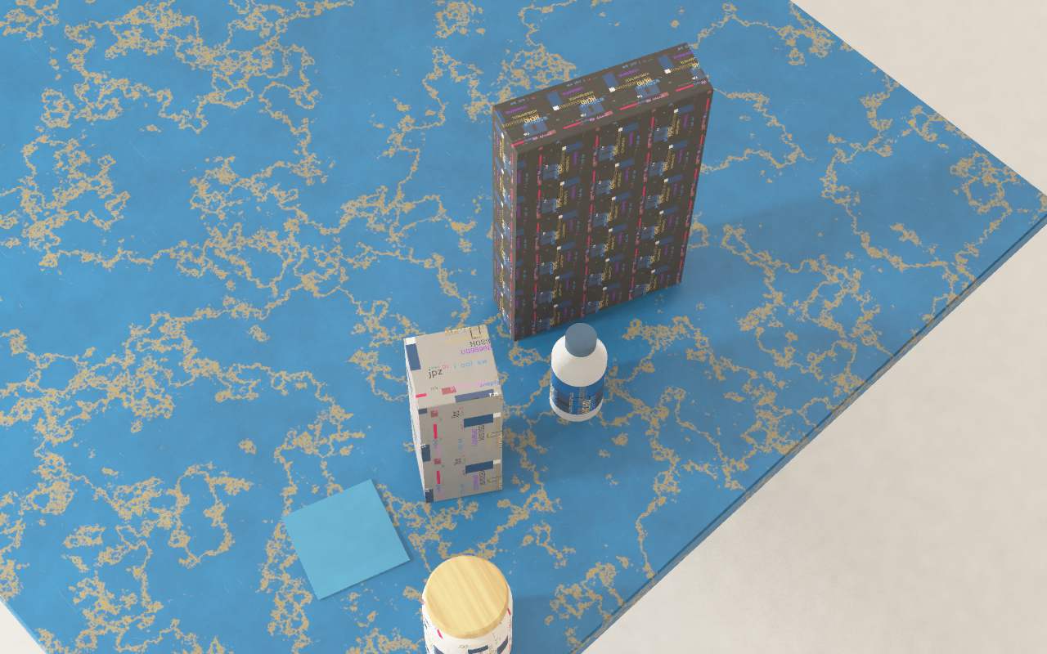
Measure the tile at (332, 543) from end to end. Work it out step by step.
Actual size: about 9.3 cm
Opposite edges: (300, 558), (389, 519)
Size in the image = sqrt((389 - 300)^2 + (558 - 519)^2) = 97 px
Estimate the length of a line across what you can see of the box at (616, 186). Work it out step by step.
Actual size: about 20.7 cm
Opposite edges: (492, 227), (701, 158)
Size in the image = sqrt((701 - 492)^2 + (227 - 158)^2) = 220 px
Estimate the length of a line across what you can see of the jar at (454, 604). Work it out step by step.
Actual size: about 7.8 cm
Opposite edges: (422, 604), (512, 604)
Size in the image = 512 - 422 = 90 px
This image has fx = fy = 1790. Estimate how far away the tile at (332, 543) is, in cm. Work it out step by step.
Distance from the camera = focal length * actual size / size in the image = 1790 * 9.3 / 97 = 171.6 cm
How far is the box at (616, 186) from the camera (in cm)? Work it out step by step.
Distance from the camera = focal length * actual size / size in the image = 1790 * 20.7 / 220 = 168.4 cm
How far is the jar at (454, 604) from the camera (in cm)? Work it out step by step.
Distance from the camera = focal length * actual size / size in the image = 1790 * 7.8 / 90 = 155.1 cm
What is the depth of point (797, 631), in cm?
238.2
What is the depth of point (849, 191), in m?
1.918
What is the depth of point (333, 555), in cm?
169.9
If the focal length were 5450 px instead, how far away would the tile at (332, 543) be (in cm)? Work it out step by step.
Distance from the camera = focal length * actual size / size in the image = 5450 * 9.3 / 97 = 522.5 cm
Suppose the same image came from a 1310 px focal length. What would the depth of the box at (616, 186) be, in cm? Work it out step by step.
Distance from the camera = focal length * actual size / size in the image = 1310 * 20.7 / 220 = 123.3 cm
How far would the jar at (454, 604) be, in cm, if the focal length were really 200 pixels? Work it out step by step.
Distance from the camera = focal length * actual size / size in the image = 200 * 7.8 / 90 = 17.3 cm
